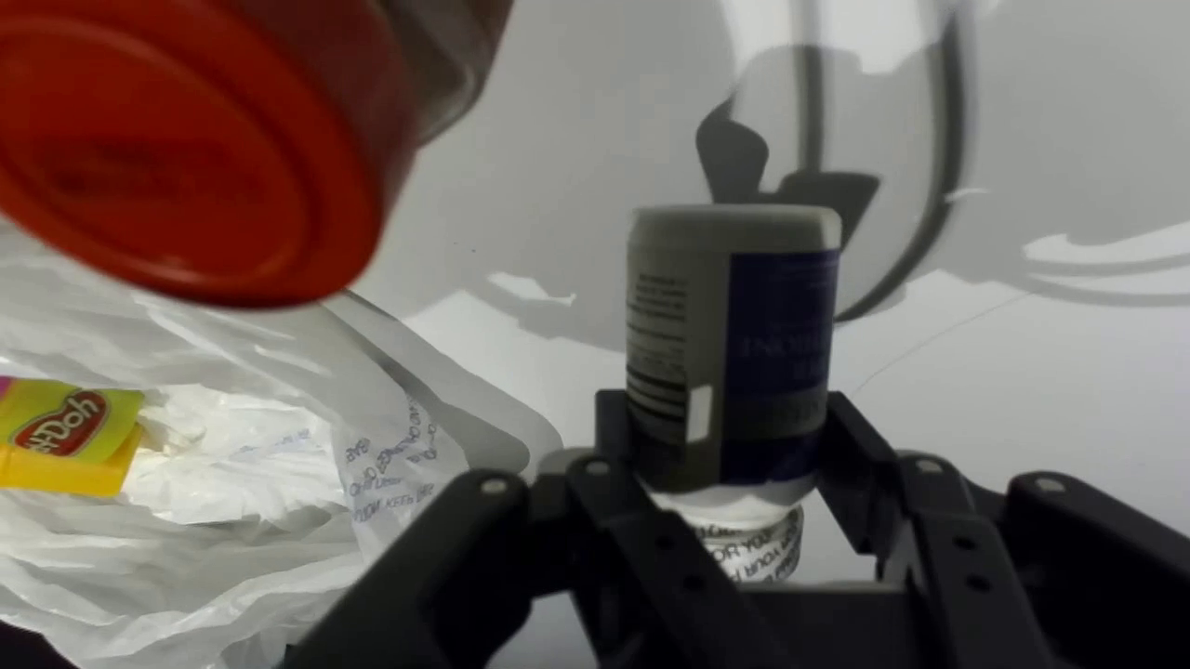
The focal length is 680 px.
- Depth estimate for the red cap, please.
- ~62 mm
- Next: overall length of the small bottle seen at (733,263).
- ~68 mm
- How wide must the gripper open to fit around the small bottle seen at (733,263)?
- ~40 mm
